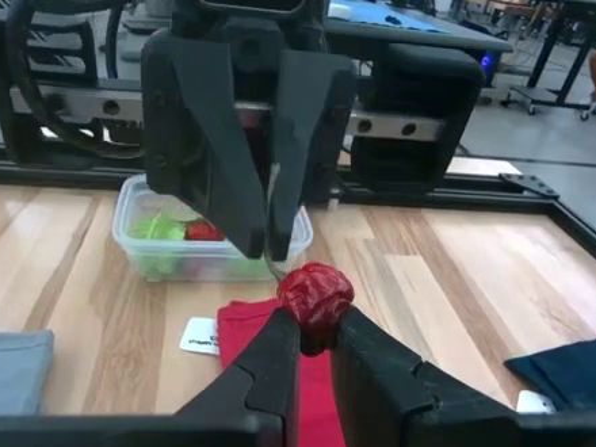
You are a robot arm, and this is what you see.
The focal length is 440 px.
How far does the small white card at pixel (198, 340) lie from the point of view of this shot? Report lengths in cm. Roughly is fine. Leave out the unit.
34
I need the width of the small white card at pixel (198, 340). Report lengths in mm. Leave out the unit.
28
